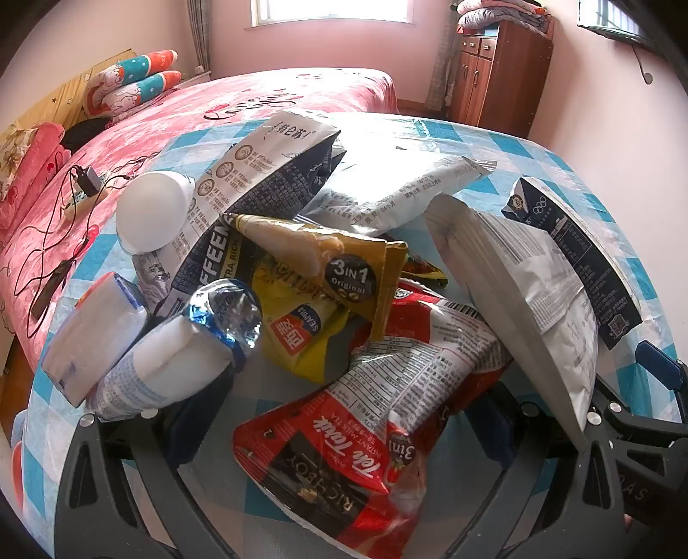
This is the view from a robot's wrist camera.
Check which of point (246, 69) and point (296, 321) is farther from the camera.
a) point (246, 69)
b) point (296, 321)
a) point (246, 69)
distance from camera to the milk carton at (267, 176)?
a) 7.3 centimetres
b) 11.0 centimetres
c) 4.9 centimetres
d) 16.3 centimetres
b) 11.0 centimetres
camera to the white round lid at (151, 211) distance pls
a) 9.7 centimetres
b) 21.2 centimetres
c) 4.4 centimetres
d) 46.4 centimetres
a) 9.7 centimetres
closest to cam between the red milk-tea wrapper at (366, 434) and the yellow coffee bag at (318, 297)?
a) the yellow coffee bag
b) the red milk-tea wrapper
b) the red milk-tea wrapper
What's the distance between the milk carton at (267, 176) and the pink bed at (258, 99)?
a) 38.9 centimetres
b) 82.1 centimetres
b) 82.1 centimetres
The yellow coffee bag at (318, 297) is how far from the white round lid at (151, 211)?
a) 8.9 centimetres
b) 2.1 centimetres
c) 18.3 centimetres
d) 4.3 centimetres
a) 8.9 centimetres
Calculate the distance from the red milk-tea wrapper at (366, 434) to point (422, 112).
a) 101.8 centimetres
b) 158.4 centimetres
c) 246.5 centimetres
c) 246.5 centimetres
